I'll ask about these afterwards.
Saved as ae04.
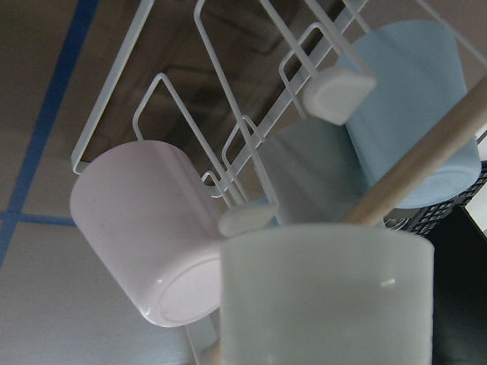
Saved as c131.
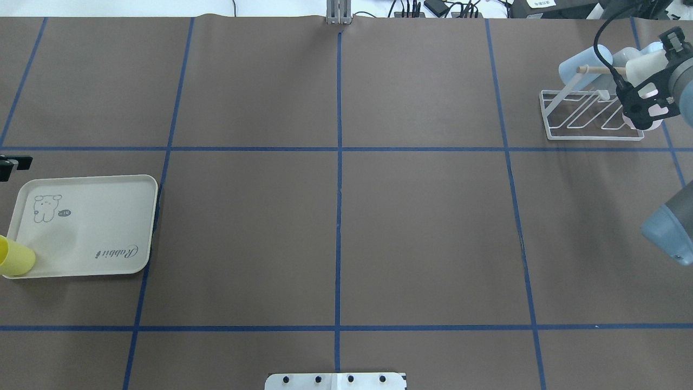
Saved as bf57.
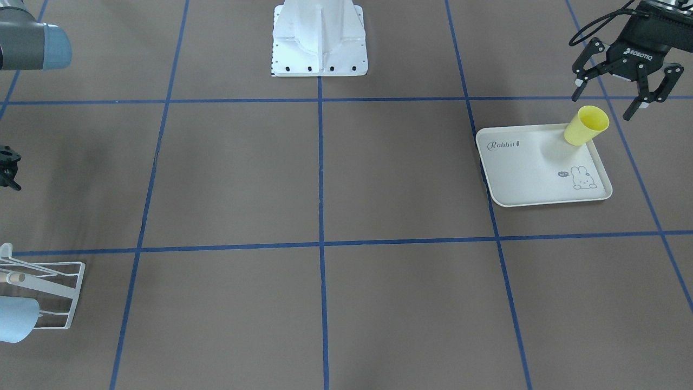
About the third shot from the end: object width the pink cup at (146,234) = 2.5in
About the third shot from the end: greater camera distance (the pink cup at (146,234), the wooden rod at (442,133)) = the pink cup
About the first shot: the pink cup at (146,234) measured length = 4.0in
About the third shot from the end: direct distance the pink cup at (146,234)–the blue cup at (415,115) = 5.6in
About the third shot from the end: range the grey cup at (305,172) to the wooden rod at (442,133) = 3.7in
